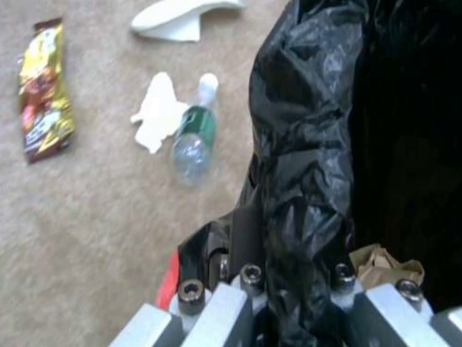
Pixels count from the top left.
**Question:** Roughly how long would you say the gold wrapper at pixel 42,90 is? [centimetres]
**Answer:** around 18.8 cm

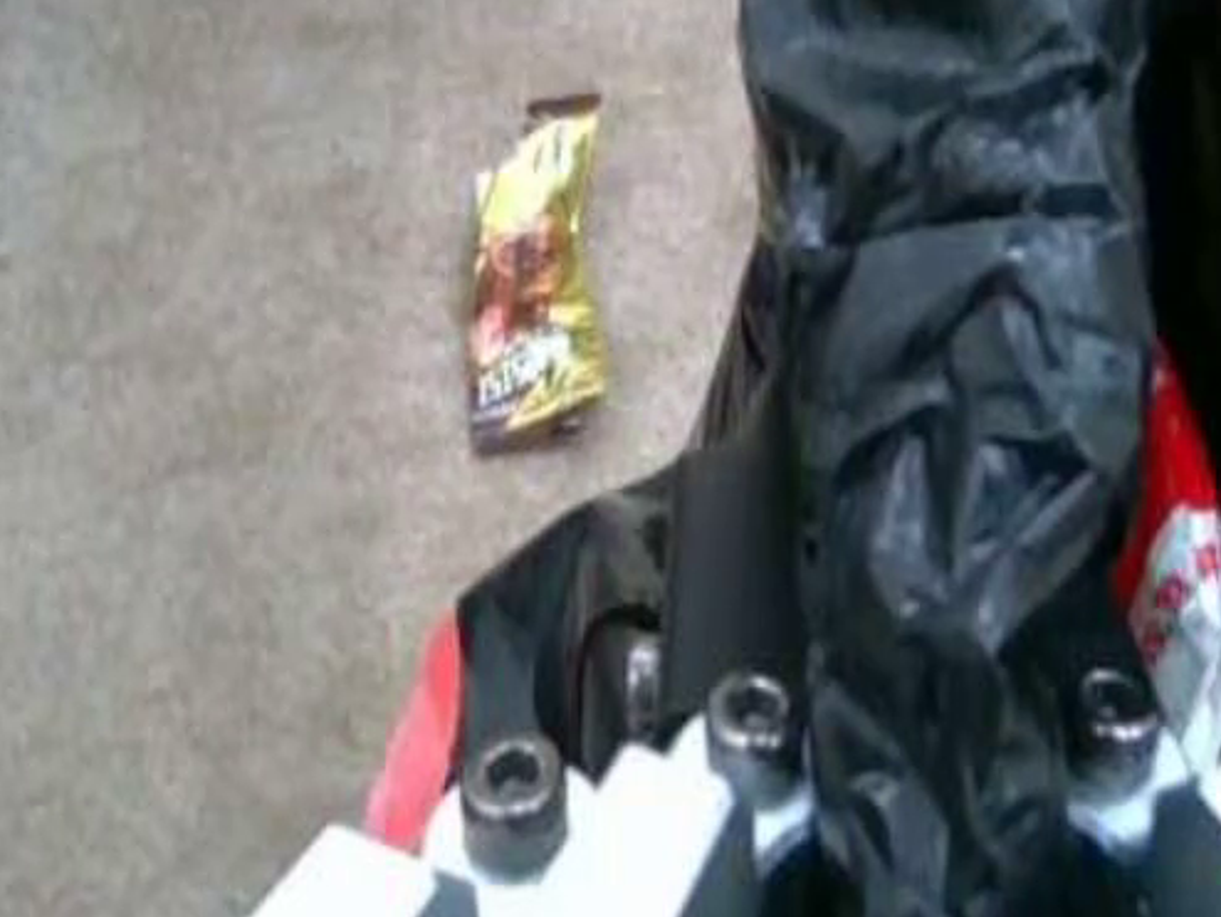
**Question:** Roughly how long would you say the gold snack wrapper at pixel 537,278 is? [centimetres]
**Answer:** around 17.8 cm

